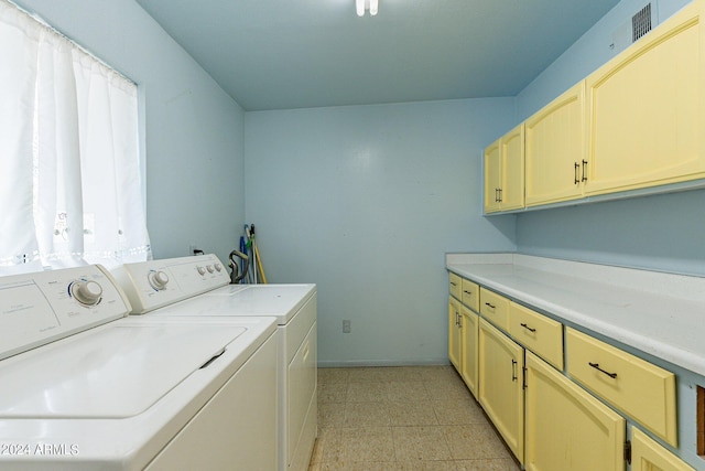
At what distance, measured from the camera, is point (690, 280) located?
1202 mm

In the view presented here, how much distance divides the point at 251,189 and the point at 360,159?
1077mm

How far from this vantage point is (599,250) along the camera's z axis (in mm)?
1690

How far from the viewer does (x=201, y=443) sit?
1.82 ft

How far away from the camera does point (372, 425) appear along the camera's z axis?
1.87 meters

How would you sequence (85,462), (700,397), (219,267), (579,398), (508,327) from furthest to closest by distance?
(219,267) > (508,327) > (579,398) > (700,397) > (85,462)

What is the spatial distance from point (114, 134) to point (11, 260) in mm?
721

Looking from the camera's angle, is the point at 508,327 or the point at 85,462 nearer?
the point at 85,462

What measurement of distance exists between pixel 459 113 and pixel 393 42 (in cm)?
109

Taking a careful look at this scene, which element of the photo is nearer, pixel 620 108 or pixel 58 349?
pixel 58 349

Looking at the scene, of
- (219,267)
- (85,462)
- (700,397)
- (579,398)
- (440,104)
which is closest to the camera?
(85,462)

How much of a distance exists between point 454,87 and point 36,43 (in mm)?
2470

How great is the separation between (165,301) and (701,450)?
175 cm

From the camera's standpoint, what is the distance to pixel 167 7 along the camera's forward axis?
155 centimetres

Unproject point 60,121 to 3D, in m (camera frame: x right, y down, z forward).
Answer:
(-1.14, -0.44, 1.14)

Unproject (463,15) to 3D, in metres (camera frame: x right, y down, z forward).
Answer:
(0.62, -1.22, 1.63)

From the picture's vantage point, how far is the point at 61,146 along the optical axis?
1148 millimetres

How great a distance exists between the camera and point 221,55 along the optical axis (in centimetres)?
197

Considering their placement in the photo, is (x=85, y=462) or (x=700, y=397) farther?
(x=700, y=397)

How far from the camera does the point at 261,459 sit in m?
0.87

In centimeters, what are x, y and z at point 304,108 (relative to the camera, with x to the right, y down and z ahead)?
(-45, -119, 275)

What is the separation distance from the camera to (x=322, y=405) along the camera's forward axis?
209 centimetres

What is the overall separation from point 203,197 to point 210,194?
0.11 metres
